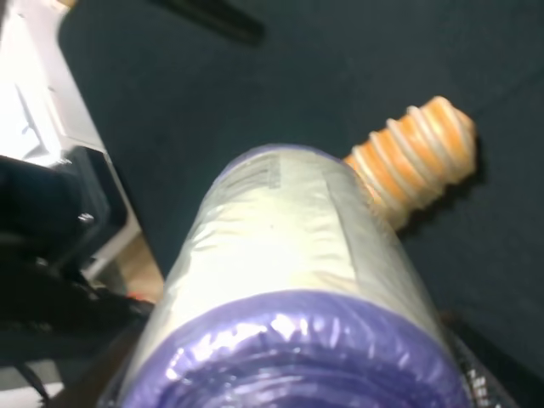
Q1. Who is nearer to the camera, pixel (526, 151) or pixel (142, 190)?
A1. Looks like pixel (526, 151).

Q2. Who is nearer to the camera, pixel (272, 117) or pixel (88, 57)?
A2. Looks like pixel (272, 117).

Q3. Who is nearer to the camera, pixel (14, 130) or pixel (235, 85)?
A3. Looks like pixel (235, 85).

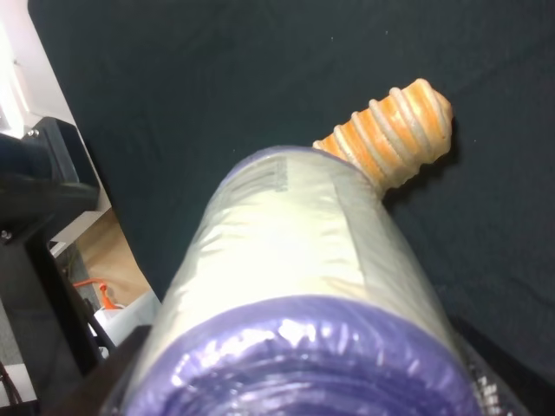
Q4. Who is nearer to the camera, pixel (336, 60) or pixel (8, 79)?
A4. Looks like pixel (336, 60).

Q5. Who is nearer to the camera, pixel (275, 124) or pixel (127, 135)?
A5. Looks like pixel (275, 124).

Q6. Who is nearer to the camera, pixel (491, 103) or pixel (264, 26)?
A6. Looks like pixel (491, 103).

